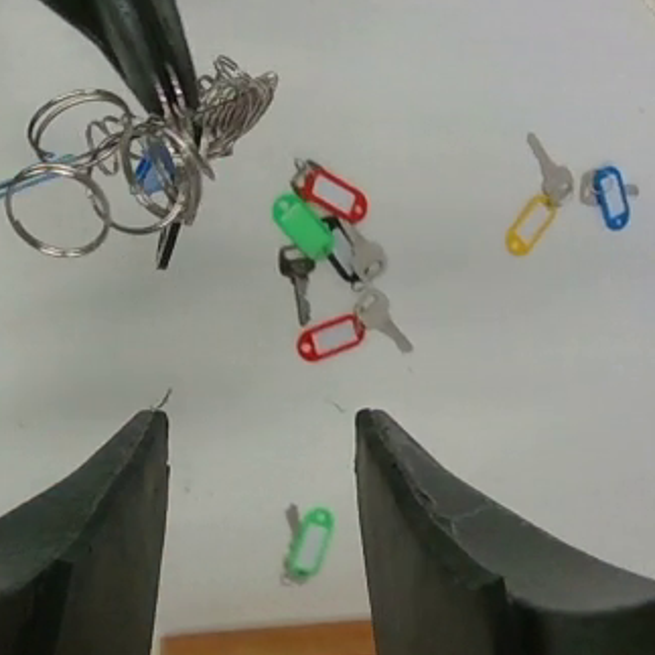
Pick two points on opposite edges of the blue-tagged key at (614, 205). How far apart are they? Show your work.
Real span ~ 4.6 cm
Endpoints: (603, 170), (622, 227)
Span in pixels = sqrt((622 - 603)**2 + (227 - 170)**2) = 60 px
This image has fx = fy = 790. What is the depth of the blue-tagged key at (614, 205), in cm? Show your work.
Distance = focal length * real span / span in pixels = 790 * 4.6 / 60 = 60.6 cm
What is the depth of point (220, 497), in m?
0.511
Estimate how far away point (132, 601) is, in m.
0.099
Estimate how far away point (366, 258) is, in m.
0.520
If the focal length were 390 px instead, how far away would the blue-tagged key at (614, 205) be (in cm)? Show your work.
Distance = focal length * real span / span in pixels = 390 * 4.6 / 60 = 29.9 cm
